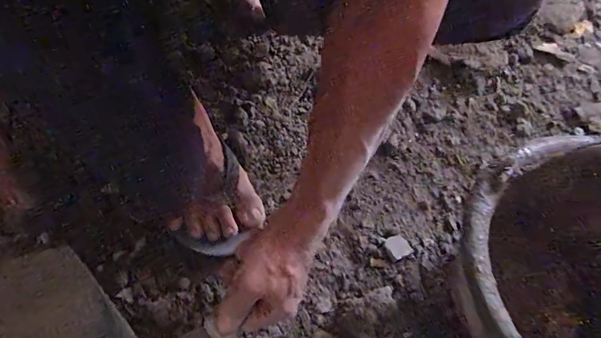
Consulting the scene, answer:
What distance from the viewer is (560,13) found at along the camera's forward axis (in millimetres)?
586

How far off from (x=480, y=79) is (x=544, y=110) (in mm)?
98

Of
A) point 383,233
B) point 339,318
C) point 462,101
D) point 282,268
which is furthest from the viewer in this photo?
point 462,101

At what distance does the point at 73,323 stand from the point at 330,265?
0.979ft

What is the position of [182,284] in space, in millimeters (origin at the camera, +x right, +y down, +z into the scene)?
(-139, 137, 444)

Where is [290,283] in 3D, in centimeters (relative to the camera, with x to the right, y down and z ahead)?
(-0.9, 10.2, 33.3)

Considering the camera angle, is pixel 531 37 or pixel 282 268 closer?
pixel 282 268

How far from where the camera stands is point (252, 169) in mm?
502

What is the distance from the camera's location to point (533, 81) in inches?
22.03

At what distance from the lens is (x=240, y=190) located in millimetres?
451

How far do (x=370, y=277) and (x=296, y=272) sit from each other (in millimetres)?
158

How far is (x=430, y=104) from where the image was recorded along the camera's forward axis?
0.544 m

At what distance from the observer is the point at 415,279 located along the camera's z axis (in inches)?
17.95

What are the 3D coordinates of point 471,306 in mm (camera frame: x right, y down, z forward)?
(197, 159, 438)

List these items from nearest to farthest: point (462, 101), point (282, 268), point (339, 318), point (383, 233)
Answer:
point (282, 268) < point (339, 318) < point (383, 233) < point (462, 101)

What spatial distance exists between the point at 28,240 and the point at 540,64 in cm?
72.9

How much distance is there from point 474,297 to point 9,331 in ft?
1.716

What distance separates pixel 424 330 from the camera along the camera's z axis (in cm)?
42.3

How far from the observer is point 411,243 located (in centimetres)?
47.6

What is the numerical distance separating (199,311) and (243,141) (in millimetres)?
220

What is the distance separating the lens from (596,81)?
21.81 inches

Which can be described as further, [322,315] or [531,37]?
[531,37]

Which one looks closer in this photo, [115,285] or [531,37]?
[115,285]
